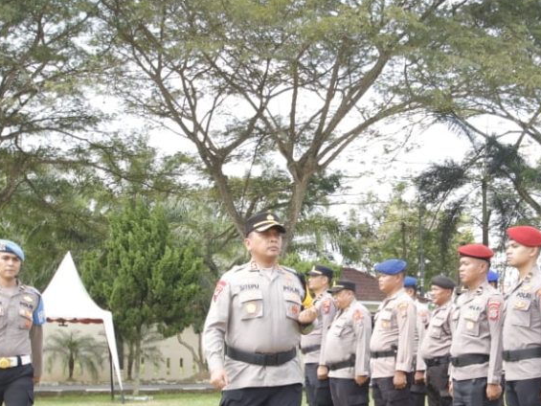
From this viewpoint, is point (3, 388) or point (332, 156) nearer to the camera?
point (3, 388)

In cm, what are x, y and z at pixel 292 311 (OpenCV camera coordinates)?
(13, 66, 610)

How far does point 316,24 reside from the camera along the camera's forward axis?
69.1ft

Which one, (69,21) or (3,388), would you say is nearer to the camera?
(3,388)

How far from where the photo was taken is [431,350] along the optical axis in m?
9.20

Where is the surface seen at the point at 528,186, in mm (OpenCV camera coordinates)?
(6795, -457, 26351)

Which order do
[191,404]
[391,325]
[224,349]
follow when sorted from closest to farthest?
[224,349], [391,325], [191,404]

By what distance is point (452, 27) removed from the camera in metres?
22.0

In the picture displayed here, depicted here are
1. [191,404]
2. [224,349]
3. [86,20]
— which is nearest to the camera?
[224,349]

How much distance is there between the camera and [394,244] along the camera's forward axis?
4148 cm

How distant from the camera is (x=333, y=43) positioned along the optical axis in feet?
72.5

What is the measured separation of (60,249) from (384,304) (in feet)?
68.7

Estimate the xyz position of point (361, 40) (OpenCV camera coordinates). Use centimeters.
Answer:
(197, -350, 2202)

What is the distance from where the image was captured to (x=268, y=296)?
6080 mm

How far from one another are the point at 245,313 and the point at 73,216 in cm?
2373

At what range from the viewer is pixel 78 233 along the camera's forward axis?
29.4 m

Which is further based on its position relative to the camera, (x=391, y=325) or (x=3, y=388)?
(x=391, y=325)

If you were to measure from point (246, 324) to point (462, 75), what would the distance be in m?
17.4

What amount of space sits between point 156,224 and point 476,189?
28.5 feet

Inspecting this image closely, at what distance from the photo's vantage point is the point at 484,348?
7133 millimetres

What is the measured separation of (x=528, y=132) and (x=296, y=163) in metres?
6.22

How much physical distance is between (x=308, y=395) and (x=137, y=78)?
15259 millimetres

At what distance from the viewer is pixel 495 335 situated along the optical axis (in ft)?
22.2
